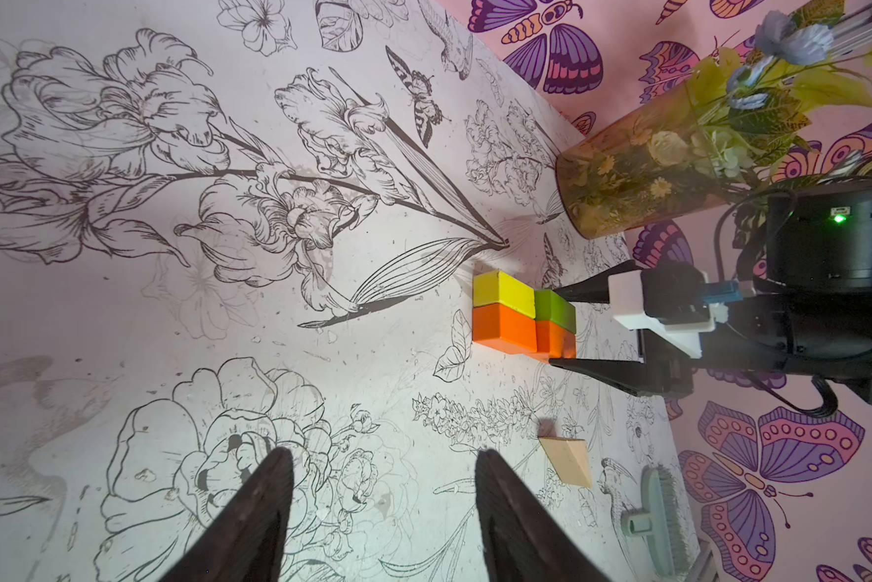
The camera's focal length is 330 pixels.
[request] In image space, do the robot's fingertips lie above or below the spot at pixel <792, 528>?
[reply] In the picture, the robot's fingertips are above the spot at pixel <792, 528>.
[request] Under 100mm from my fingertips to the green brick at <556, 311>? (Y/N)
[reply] N
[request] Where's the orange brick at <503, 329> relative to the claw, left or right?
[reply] Right, judging by the image.
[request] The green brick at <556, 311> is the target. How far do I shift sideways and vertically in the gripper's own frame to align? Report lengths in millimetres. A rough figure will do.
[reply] The alignment correction needed for the green brick at <556, 311> in the end effector's frame is 168mm to the right and 87mm down.
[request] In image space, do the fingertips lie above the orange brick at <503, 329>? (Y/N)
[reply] N.
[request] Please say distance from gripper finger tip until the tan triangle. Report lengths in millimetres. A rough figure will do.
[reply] 304mm from the fingertips.
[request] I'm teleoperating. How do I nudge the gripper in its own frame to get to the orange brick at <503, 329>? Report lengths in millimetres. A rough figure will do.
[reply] Go 100mm to the right, 78mm down and 177mm forward.
